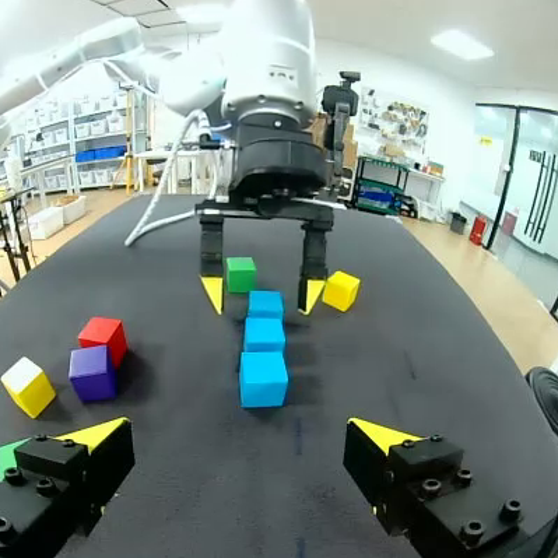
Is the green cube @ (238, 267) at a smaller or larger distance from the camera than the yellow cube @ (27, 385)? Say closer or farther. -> farther
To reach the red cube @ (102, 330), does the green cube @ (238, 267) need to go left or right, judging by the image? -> left
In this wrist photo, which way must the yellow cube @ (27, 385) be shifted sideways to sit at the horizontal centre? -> right
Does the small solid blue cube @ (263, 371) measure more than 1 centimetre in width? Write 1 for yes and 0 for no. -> 1
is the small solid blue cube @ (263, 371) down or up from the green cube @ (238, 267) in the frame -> down
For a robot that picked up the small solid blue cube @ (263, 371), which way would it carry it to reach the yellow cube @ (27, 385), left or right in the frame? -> left
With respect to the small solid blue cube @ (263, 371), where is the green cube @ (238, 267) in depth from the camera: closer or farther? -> farther
